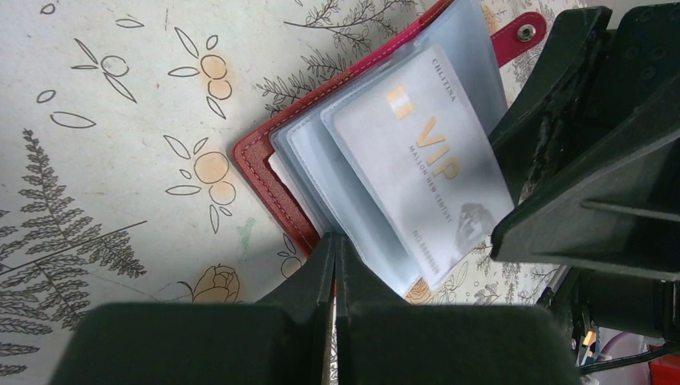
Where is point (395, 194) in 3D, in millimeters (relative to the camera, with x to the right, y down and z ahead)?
(20, -1, 131)

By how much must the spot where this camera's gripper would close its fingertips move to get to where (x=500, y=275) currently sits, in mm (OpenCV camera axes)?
(124, 42, 113)

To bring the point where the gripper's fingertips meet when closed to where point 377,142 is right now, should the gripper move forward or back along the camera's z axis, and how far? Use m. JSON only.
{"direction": "back", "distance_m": 0.024}

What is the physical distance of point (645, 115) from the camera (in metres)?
0.12

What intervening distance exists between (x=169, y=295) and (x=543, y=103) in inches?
6.65

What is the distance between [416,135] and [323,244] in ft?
0.18

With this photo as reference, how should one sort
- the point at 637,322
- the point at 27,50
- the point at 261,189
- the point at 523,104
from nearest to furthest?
the point at 27,50 → the point at 261,189 → the point at 523,104 → the point at 637,322

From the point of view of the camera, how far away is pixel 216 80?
0.411 feet

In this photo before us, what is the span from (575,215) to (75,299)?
0.523 ft

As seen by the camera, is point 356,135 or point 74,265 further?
point 356,135

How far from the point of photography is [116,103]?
0.10m

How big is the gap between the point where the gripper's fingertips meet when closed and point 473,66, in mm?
110

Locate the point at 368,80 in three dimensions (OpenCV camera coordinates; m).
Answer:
(0.010, -0.044, 0.132)

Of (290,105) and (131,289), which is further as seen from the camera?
(290,105)

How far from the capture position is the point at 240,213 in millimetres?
129

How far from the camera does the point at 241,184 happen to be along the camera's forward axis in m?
0.13

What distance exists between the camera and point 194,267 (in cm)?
11.7

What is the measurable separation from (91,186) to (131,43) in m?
0.05

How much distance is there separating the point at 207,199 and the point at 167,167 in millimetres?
17

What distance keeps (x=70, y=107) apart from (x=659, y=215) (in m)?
0.20

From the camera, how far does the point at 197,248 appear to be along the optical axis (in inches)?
4.64

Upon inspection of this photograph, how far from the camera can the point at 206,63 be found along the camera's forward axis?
123 mm

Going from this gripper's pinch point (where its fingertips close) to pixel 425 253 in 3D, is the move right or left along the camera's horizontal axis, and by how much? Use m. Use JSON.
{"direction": "right", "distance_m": 0.036}

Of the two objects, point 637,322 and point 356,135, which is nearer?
point 356,135

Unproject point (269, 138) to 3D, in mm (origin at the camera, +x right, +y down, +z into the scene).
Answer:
(-27, -22, 131)

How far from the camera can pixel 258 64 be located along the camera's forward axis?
0.14 meters

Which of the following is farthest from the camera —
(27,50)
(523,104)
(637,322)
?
(637,322)
